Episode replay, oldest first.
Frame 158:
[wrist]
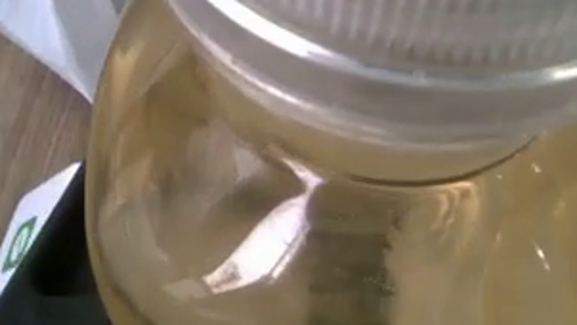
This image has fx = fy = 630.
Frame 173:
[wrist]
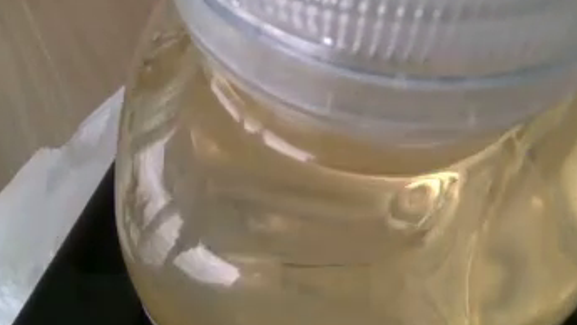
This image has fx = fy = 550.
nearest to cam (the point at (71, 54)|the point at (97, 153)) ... the point at (97, 153)
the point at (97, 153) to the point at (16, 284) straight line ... 115mm
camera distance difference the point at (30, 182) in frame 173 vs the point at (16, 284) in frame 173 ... 57mm
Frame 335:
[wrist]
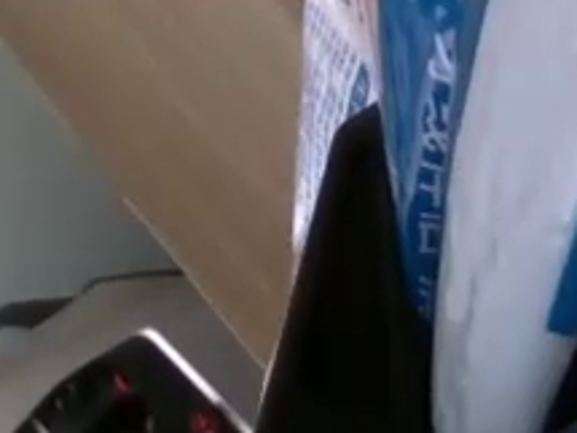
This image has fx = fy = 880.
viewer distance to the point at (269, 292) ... 457mm
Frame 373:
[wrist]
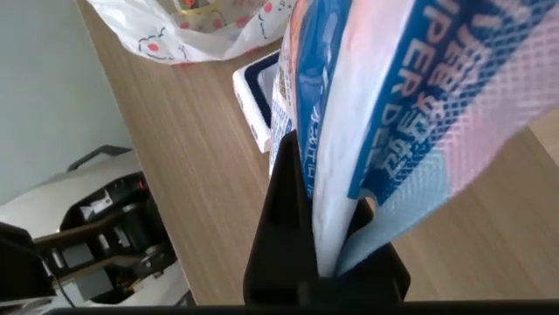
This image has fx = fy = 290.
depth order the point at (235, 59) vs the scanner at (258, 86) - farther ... the point at (235, 59)
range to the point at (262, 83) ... 330mm
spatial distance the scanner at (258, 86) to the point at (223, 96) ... 78mm
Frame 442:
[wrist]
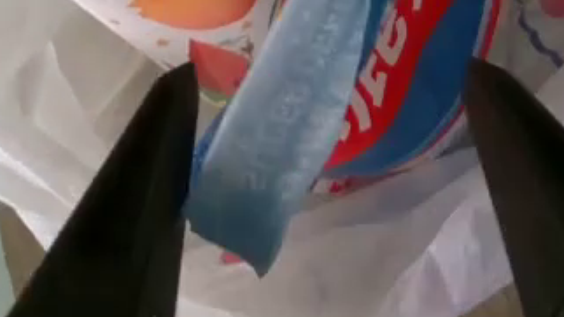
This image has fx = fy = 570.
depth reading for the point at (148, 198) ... 88mm
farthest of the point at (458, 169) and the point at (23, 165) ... the point at (458, 169)
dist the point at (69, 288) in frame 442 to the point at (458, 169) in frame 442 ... 159mm
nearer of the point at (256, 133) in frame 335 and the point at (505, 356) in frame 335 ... the point at (505, 356) in frame 335
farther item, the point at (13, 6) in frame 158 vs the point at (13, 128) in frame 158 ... the point at (13, 128) in frame 158
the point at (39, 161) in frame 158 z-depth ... 242mm
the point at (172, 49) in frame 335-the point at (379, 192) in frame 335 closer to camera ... the point at (379, 192) in frame 335
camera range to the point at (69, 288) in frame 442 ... 74mm
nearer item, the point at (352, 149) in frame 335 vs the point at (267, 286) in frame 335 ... the point at (352, 149) in frame 335
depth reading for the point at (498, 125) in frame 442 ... 104mm
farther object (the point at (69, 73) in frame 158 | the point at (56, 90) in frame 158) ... the point at (56, 90) in frame 158
